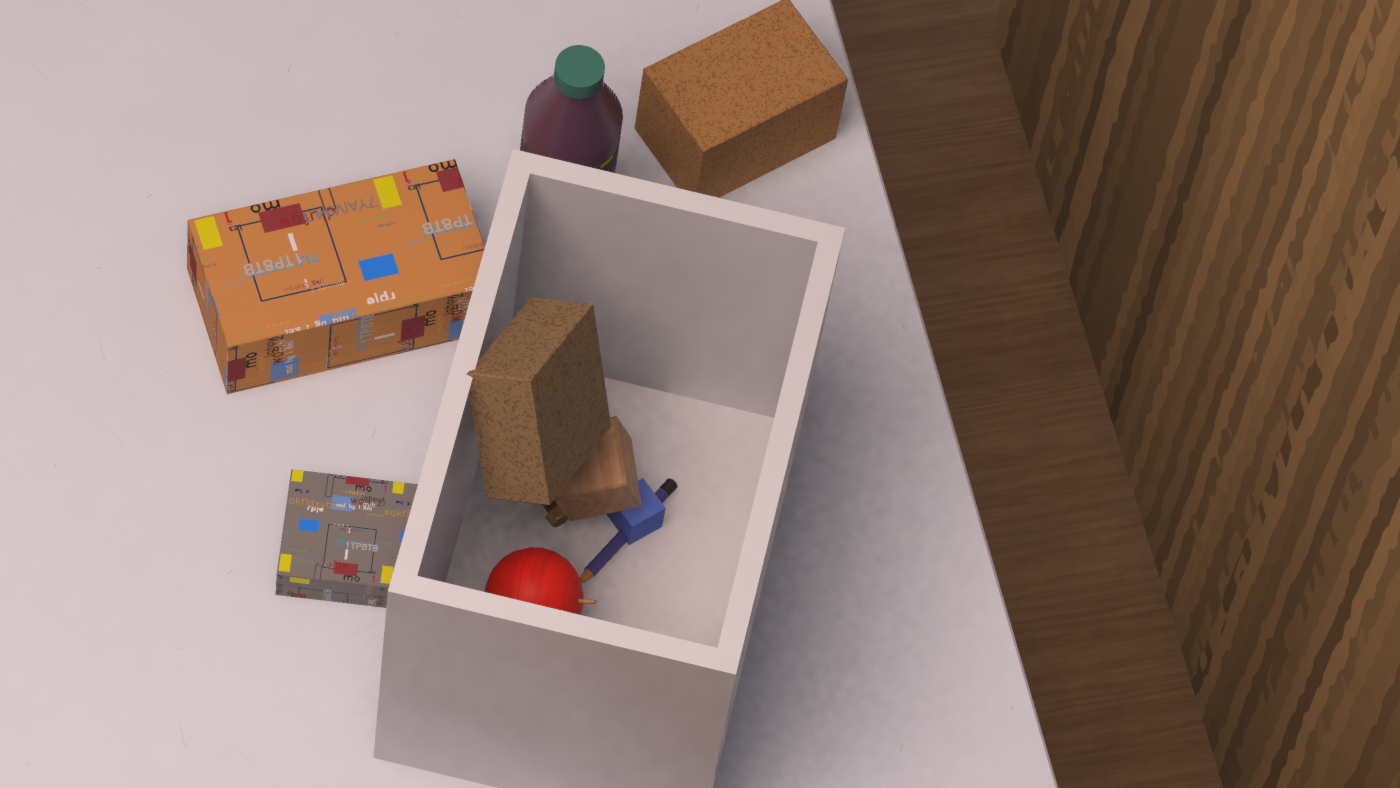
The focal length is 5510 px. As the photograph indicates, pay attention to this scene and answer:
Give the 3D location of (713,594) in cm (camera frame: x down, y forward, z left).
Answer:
(12.2, 334.2, -0.8)

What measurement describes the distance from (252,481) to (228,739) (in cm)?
17.4

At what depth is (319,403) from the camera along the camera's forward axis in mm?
3384

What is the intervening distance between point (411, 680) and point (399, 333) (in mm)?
293

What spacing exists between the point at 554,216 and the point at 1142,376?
3.682 feet

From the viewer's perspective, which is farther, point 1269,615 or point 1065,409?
point 1065,409

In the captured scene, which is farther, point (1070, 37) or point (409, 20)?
point (1070, 37)

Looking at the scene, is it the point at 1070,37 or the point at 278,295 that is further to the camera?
the point at 1070,37

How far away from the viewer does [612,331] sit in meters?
3.357

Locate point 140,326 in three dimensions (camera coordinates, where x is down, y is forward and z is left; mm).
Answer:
(-42, 3399, 345)

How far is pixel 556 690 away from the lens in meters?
3.141

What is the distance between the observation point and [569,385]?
3.186 meters

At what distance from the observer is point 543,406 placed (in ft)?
10.353

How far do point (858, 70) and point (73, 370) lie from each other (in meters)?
1.292

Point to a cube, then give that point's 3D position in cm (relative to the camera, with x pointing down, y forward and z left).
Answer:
(603, 478), at (5.1, 329.6, 5.8)

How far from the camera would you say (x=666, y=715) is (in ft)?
10.295

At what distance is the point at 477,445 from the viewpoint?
3.326 m

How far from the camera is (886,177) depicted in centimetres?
449.1
